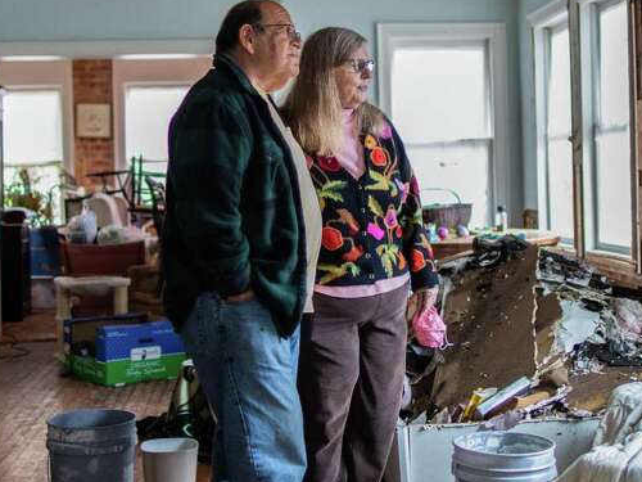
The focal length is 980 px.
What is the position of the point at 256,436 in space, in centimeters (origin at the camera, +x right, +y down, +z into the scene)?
(-15, 45, 231)

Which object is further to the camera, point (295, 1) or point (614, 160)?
point (295, 1)

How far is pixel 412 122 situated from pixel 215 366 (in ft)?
17.2

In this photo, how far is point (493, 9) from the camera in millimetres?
7259

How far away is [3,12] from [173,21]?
125 cm

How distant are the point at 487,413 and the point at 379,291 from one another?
0.95m

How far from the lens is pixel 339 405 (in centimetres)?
274

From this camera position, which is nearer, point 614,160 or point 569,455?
point 569,455

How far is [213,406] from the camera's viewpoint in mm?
2405

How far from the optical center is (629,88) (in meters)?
4.89

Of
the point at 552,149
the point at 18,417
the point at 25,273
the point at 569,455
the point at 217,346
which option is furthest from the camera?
the point at 25,273

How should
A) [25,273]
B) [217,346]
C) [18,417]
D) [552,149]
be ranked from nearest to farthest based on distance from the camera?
[217,346] → [18,417] → [552,149] → [25,273]

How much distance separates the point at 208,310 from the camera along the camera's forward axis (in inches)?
90.9

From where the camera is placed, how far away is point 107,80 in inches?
456

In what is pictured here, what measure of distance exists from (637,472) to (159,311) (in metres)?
4.66

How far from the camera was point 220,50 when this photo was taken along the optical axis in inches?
97.5

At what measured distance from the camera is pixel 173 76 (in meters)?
11.6

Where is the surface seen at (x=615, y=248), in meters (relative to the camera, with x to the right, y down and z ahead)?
(1.68, 0.04, 5.55)

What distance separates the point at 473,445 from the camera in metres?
2.84

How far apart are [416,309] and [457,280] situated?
1148 mm

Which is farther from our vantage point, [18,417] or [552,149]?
[552,149]

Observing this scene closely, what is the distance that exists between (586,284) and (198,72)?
26.3ft

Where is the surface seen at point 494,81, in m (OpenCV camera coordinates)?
(1.30, -1.19, 7.23)
